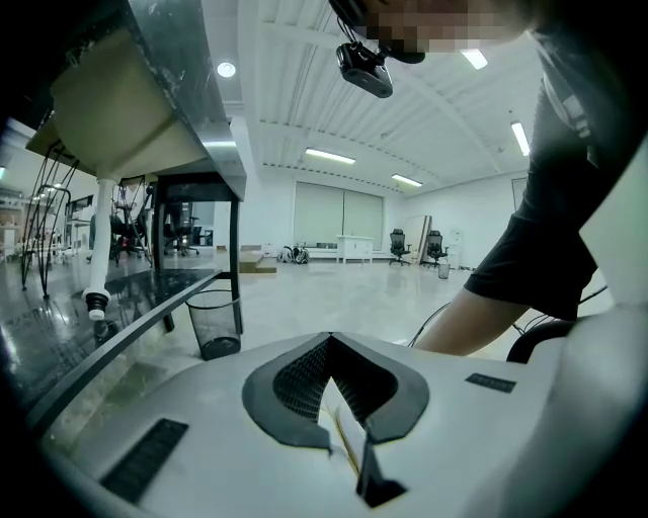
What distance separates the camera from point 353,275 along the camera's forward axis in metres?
2.584

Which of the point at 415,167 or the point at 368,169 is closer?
the point at 415,167

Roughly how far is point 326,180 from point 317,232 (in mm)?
1796

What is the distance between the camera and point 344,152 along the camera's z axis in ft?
11.046

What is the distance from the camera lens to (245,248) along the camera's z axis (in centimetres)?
416.4

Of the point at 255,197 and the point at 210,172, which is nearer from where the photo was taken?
the point at 210,172

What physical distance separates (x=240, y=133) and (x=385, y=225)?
601.1 centimetres

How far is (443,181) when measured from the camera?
3.926 m

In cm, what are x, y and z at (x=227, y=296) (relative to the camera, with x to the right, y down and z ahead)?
(-48.9, 19.2, 66.1)

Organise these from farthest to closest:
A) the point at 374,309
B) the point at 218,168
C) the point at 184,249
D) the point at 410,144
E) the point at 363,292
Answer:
the point at 410,144 > the point at 184,249 > the point at 363,292 > the point at 374,309 > the point at 218,168

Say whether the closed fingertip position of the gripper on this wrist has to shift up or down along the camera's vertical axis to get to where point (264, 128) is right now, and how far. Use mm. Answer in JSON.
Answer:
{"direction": "up", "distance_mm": 2577}

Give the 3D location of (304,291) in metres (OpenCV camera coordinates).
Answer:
(-0.238, 0.359, 1.574)

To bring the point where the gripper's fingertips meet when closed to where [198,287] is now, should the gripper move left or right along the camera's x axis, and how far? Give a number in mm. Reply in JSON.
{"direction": "left", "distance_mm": 444}

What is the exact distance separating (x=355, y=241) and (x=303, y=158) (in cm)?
279.3

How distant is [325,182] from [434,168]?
3.404 metres

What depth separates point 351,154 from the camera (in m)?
3.451

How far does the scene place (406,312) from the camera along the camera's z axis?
1.097 meters

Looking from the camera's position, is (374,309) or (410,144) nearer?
(374,309)

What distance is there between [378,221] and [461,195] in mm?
3012

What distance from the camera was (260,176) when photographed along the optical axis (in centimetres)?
411.3

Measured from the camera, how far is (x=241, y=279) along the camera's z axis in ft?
6.224

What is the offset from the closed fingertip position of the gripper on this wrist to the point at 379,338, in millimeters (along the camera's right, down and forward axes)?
(280, 393, 652)

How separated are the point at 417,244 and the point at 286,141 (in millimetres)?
4994

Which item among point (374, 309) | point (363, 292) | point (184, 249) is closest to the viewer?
point (374, 309)

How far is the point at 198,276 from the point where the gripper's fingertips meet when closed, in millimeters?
628

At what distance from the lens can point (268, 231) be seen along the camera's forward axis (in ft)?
14.418

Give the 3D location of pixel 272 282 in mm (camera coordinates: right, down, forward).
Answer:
(-692, 320, 1880)
